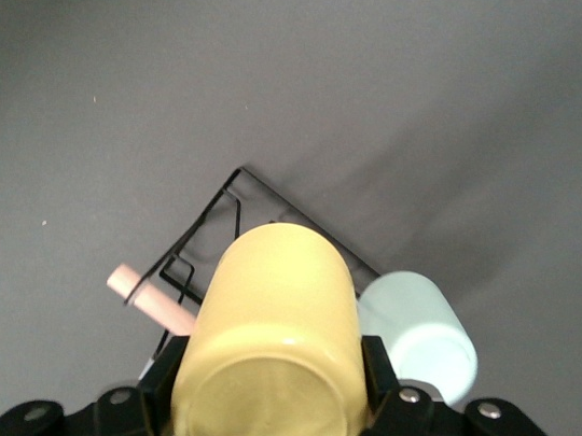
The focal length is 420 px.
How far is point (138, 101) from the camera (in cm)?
37.5
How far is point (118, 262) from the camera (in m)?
0.404
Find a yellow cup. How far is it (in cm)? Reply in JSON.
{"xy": [268, 394], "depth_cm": 12.0}
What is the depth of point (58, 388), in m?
0.428
